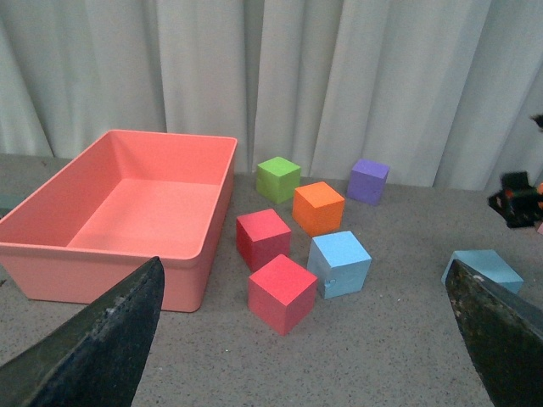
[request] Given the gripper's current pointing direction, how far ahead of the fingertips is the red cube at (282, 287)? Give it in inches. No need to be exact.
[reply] 8 inches
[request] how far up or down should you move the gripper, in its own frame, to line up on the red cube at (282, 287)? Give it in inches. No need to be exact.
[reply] 8 inches down
